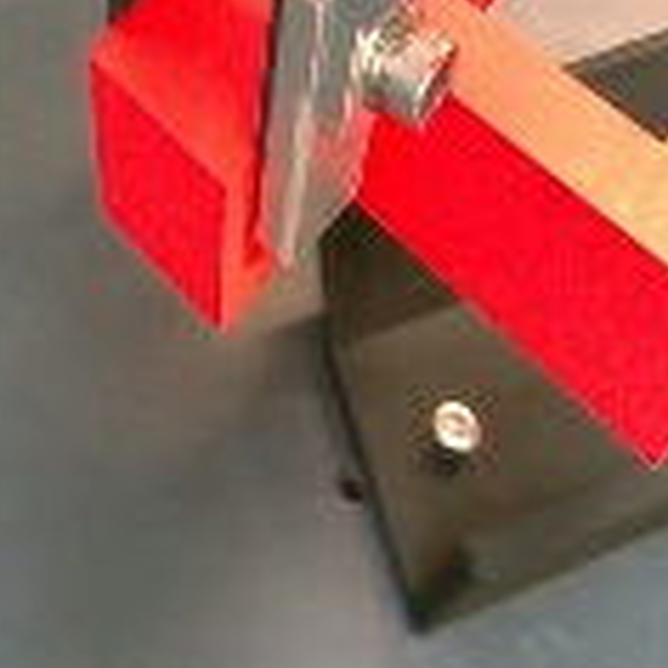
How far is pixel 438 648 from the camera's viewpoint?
22.7cm

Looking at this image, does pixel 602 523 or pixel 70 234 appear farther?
pixel 70 234

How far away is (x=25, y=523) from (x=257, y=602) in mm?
60

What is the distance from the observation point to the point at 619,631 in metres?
0.237

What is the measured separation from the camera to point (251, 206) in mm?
148

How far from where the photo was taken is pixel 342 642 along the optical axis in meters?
0.222

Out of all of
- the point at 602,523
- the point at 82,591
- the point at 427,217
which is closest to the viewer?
the point at 427,217

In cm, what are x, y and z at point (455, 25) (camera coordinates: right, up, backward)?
(2.0, 4.0, -15.6)

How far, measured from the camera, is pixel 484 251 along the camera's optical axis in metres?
0.162

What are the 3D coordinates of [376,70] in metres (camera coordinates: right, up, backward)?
(0.006, 0.028, -0.127)

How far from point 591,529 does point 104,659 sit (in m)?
0.111

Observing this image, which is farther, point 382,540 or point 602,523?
point 382,540

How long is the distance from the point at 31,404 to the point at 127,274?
0.039 m

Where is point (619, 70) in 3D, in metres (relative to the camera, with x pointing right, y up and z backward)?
(0.073, 0.052, -0.246)

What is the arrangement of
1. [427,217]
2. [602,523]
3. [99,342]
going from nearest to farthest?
[427,217] → [602,523] → [99,342]

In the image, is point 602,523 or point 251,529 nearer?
point 602,523

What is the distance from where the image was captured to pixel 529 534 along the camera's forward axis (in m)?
0.188

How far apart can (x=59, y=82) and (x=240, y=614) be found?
13.1 centimetres

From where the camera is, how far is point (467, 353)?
24.7 cm

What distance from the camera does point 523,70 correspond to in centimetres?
15.5

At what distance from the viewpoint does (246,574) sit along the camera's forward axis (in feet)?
0.730

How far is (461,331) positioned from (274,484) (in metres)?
0.060

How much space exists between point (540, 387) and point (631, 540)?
3.6cm
